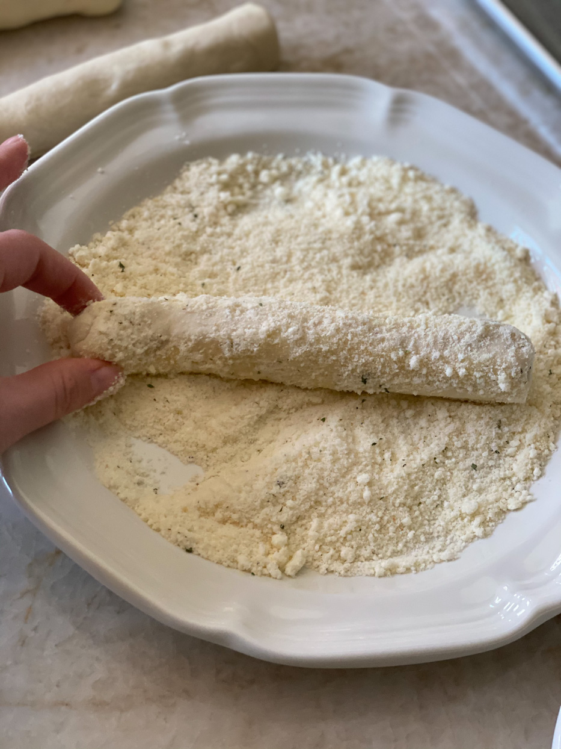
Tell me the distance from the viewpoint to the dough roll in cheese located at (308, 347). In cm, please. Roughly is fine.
28 centimeters or so.
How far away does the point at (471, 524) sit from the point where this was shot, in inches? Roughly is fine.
Approximately 11 inches.
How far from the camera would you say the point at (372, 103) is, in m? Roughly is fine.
I'd say 0.33 meters.
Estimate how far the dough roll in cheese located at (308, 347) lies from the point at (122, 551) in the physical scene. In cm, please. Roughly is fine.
Around 9 centimeters.
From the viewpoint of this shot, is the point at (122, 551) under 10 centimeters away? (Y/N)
N
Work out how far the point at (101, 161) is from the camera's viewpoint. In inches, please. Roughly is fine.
It's 12 inches away.
